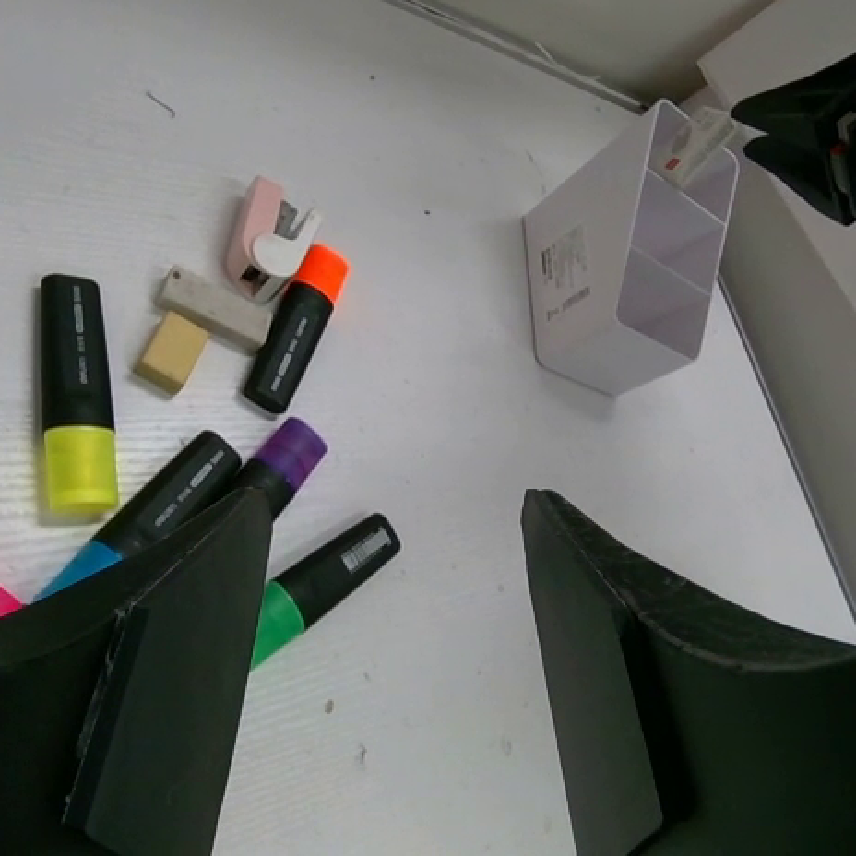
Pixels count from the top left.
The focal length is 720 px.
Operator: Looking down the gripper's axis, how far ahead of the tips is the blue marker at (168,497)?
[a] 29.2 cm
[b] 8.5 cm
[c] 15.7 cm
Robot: b
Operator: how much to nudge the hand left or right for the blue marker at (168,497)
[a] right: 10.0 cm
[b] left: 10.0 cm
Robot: b
